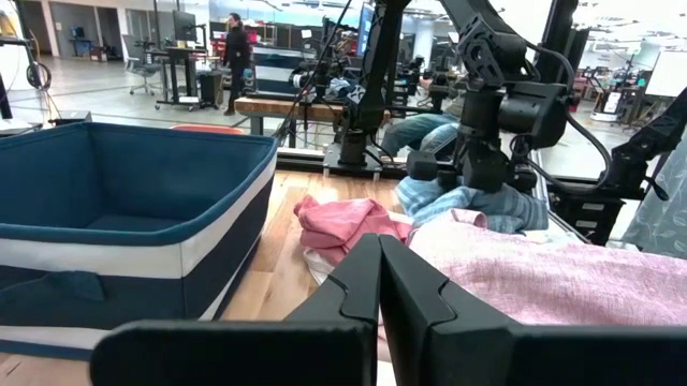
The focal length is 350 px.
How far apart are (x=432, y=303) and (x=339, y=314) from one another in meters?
0.018

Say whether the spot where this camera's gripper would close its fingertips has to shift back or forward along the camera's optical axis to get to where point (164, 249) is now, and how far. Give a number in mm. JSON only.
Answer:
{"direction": "forward", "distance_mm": 119}

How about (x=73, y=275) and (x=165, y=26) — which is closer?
(x=73, y=275)

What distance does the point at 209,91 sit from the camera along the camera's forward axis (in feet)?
12.918

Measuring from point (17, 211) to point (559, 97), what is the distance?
0.612m

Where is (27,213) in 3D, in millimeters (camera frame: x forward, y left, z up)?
(379, 352, -20)

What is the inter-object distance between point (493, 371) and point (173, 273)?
24.6 cm

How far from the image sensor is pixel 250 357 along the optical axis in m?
0.035

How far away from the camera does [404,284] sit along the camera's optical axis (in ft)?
0.241

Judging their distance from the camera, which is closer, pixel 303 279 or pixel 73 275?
pixel 73 275

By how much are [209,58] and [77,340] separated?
4.333 m

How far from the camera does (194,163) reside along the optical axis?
469mm

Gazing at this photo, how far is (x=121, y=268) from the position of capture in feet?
0.767

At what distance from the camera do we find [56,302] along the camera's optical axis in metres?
0.250

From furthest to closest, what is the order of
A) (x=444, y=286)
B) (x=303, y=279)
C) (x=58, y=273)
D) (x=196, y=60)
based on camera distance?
(x=196, y=60) → (x=303, y=279) → (x=58, y=273) → (x=444, y=286)

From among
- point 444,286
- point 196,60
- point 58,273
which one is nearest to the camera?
point 444,286

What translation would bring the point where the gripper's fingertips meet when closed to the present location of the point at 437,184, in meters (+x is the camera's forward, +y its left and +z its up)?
(0.393, -0.122, 0.035)

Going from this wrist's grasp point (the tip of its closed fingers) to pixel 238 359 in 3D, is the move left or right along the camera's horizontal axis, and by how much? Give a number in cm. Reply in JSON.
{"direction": "left", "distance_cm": 2.1}

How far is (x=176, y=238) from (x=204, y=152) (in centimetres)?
26.4

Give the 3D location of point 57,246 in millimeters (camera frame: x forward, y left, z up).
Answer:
(222, 186, -33)

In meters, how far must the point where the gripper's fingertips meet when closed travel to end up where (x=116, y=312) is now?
0.242

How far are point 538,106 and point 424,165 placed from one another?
0.154m

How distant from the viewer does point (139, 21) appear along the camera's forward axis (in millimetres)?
4269

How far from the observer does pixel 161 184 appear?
48.1cm

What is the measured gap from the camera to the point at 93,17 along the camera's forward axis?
14.581 feet

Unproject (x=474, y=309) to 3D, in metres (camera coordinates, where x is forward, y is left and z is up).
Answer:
(0.062, -0.023, -0.020)
